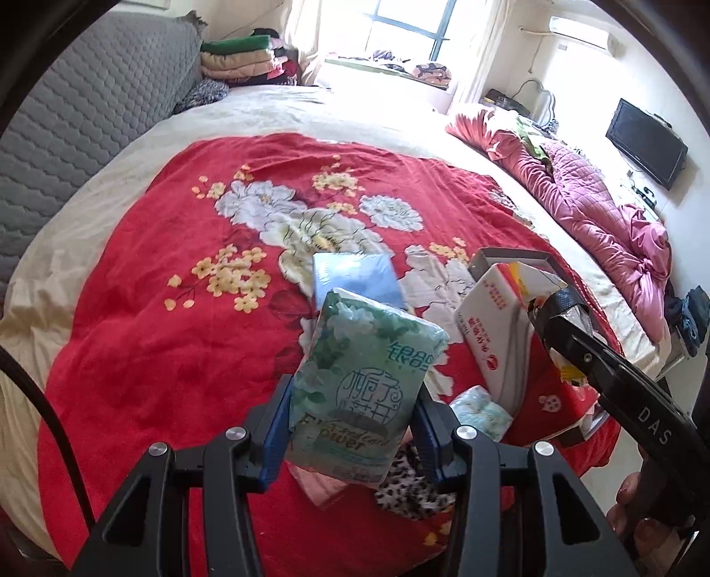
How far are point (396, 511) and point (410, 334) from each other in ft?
0.475

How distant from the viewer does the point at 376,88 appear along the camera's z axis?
209.9 cm

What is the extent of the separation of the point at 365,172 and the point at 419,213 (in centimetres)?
15.7

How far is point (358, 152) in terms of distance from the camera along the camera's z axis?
55.0cm

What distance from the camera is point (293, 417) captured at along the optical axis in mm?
100

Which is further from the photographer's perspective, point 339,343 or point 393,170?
point 393,170

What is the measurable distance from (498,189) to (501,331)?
0.601 m

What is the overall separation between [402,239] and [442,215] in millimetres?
145

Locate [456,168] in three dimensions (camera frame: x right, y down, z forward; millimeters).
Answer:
(289, -394, 646)

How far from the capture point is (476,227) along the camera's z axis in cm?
45.9

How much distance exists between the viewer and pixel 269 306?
27.0 cm

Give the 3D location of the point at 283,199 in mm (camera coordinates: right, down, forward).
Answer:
(-110, -179, 402)

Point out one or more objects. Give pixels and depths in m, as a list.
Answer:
- dark box [355, 278]: 0.237 m
- red floral blanket [146, 337]: 0.202 m
- leopard-print cloth [411, 487]: 0.161 m
- green tissue pack [363, 391]: 0.097 m

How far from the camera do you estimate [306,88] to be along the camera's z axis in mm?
1174

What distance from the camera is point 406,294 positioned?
1.032 feet

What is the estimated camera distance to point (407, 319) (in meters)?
0.100

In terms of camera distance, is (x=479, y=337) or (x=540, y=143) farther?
(x=540, y=143)

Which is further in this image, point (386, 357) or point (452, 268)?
point (452, 268)
